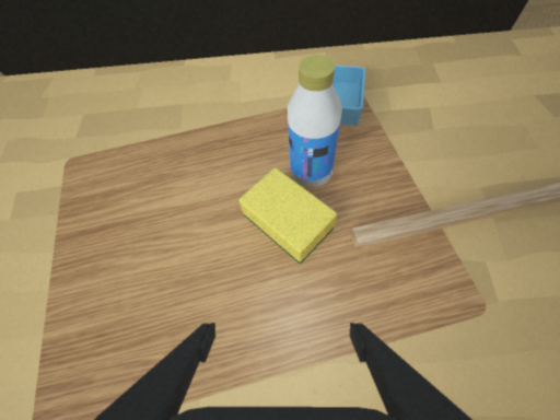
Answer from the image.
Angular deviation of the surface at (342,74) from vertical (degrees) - 0 deg
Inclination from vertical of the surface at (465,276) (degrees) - 86 deg
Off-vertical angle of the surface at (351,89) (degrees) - 90 deg
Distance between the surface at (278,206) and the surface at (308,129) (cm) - 8 centimetres
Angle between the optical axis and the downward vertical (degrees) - 29 deg
